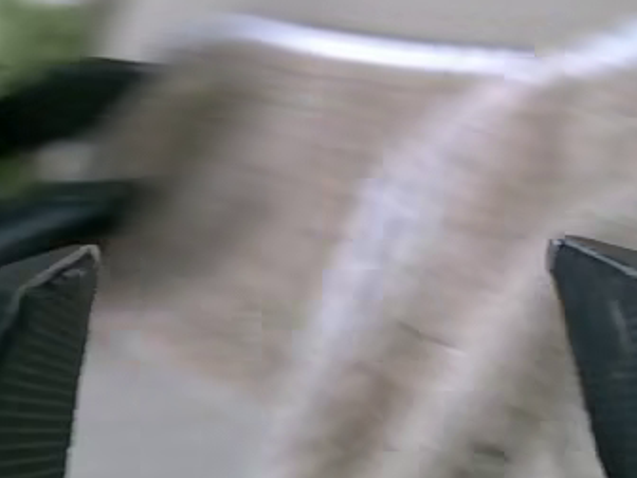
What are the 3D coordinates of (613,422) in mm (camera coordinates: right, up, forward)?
(33, -21, 89)

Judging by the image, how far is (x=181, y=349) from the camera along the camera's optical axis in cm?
21.8

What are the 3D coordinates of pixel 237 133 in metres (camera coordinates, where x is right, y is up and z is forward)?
(-0.027, 0.035, 0.246)

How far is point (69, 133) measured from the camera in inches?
9.57

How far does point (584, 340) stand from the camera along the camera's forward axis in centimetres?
9.7

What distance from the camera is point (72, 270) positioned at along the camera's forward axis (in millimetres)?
91

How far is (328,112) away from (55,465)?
6.26 inches

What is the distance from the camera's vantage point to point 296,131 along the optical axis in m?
0.228

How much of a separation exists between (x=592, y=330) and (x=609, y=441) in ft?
0.044

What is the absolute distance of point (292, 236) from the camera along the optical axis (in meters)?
0.209

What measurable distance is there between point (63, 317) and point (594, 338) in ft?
0.209

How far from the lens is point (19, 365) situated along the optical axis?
0.228 ft

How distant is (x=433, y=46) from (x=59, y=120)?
122 millimetres

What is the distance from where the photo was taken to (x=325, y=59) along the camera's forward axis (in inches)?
9.26

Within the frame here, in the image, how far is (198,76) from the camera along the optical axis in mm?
272

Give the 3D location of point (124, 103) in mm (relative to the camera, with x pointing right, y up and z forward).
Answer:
(-63, 44, 237)
